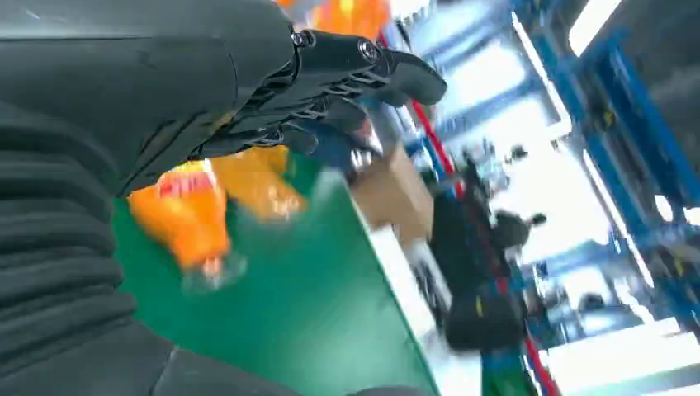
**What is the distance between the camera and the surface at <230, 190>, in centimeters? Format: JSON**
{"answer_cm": 45.8}

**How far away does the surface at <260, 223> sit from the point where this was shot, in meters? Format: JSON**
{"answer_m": 0.492}

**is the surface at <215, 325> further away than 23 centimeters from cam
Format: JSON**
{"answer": true}

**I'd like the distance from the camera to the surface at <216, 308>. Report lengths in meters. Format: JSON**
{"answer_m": 0.363}

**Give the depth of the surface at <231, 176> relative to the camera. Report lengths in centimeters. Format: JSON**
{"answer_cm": 45.7}

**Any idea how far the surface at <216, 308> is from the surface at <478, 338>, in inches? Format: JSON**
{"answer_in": 31.0}

